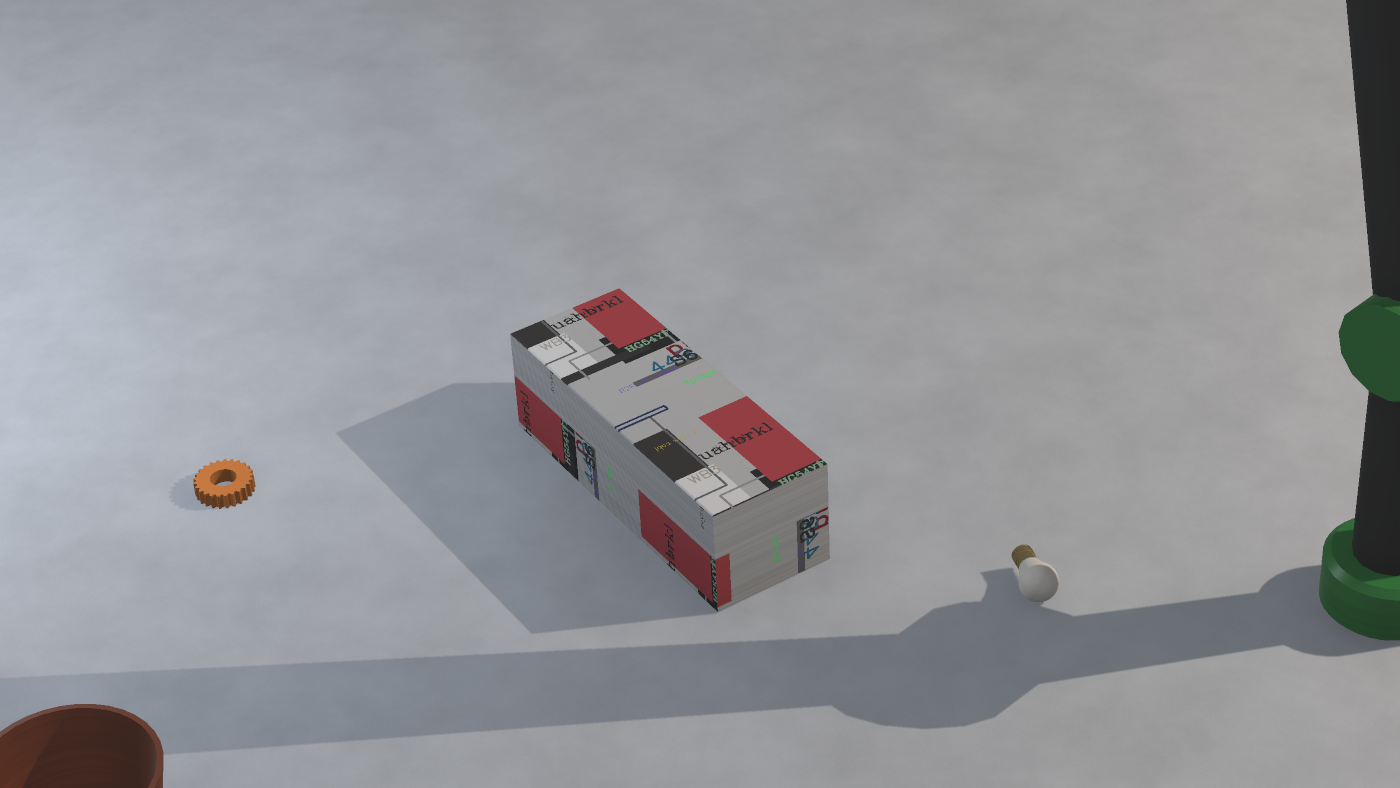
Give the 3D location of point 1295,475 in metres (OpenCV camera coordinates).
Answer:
(0.330, 0.045, 1.695)

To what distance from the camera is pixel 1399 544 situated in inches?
61.33

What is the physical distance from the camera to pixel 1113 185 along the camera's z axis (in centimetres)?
193.4

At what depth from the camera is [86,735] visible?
147.2cm

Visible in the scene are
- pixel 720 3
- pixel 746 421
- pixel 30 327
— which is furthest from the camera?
pixel 720 3

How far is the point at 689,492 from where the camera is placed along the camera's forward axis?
1.600m

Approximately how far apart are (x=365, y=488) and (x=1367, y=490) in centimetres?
55.4

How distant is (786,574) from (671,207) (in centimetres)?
37.2

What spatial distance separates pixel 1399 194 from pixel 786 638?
395mm

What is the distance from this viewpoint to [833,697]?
5.143 ft

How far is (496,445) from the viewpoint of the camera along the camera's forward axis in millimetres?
1748

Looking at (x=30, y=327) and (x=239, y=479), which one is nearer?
(x=239, y=479)

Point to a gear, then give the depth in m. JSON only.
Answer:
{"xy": [226, 492], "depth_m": 1.710}

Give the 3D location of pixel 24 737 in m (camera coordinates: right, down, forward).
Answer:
(-0.323, 0.164, 1.462)

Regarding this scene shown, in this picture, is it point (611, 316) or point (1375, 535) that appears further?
point (611, 316)

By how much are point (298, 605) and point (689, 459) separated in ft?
0.740

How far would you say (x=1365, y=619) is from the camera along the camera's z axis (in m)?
1.575

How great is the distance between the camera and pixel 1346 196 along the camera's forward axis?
1913mm
